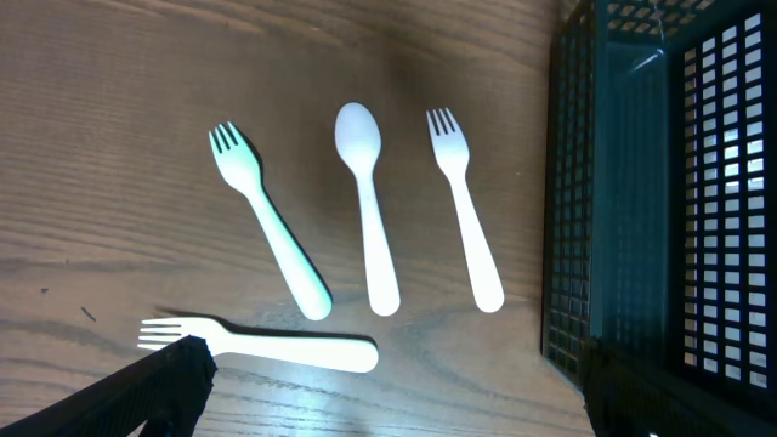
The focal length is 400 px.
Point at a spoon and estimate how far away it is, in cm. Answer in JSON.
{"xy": [357, 134], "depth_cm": 29.1}
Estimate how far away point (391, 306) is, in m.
0.290
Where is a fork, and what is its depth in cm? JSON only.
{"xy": [449, 143], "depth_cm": 29.9}
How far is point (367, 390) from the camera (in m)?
0.284
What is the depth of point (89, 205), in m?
0.276
